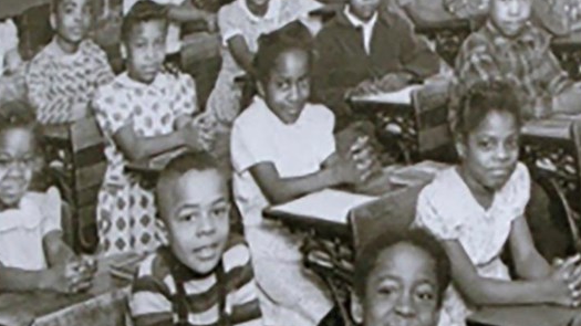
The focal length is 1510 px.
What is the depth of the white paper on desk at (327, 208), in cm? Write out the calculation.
Endpoints: (268, 211), (374, 199)
Real size ≈ 17.7 cm
Apparent size = sqrt((374 - 268)^2 + (211 - 199)^2) = 107 px
Depth = focal length * real size / apparent size = 1510 * 17.7 / 107 = 249.8 cm
